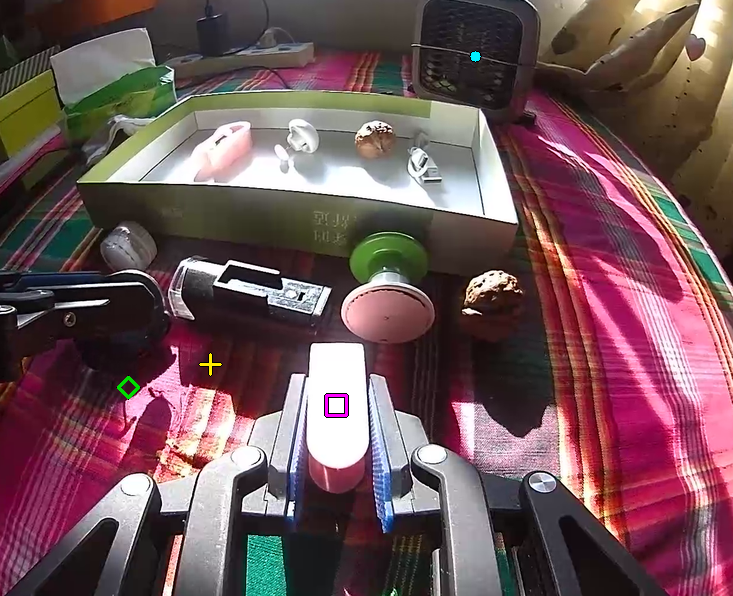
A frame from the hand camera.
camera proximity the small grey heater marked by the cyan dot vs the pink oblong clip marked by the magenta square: The pink oblong clip.
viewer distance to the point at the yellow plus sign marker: 13.2cm.
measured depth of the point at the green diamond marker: 12.1cm.
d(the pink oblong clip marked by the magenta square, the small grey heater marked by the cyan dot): 30.8cm.
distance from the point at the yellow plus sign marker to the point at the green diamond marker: 3.8cm.
